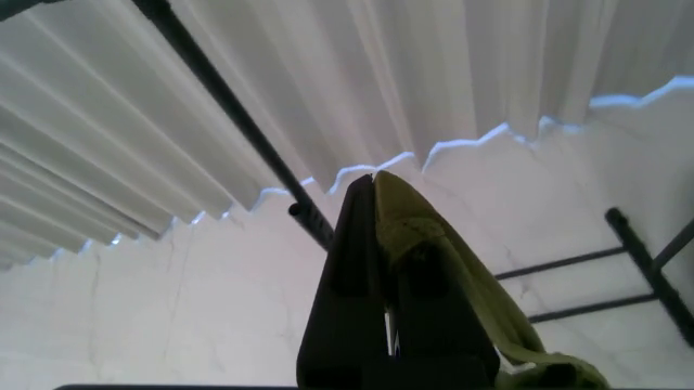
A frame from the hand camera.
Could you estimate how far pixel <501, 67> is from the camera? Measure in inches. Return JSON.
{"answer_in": 44.9}

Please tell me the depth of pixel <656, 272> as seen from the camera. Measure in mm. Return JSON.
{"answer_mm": 931}

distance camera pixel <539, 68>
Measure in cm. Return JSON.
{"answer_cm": 106.0}

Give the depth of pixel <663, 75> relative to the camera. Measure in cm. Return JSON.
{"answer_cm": 116.8}

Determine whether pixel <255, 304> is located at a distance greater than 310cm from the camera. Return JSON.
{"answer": false}

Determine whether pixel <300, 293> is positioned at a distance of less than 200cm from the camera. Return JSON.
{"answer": true}

